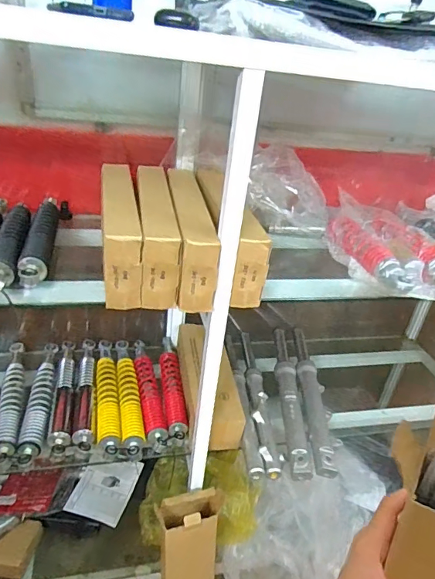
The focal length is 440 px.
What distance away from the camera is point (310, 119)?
104.8 centimetres

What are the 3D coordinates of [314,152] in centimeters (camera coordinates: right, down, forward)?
(24.0, -33.5, 110.5)

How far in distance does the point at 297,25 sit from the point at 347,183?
61.5 cm

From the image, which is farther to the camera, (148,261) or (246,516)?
(246,516)

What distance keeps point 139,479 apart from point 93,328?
43.2cm

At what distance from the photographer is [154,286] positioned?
642mm

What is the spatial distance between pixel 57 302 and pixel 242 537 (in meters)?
0.682

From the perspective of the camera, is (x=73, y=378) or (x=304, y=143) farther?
(x=304, y=143)

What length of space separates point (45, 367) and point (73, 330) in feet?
0.528

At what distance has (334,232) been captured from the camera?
3.019 feet

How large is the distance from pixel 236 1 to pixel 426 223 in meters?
0.670

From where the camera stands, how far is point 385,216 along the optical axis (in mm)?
967

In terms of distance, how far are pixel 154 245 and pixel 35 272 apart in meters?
0.196

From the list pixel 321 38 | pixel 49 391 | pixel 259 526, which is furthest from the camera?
pixel 259 526

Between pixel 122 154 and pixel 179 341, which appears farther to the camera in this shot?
pixel 179 341

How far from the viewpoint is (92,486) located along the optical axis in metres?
1.138

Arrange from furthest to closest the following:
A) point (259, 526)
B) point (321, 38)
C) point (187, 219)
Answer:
1. point (259, 526)
2. point (187, 219)
3. point (321, 38)

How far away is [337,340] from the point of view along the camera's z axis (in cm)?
126.2

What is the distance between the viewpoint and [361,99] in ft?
3.453

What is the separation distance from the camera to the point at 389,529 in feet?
1.132

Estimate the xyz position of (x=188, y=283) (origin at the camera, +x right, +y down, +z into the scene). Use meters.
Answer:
(-0.043, -0.007, 0.641)

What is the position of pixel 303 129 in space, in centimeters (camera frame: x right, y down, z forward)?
(20.2, -37.5, 105.8)

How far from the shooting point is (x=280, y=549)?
1019mm
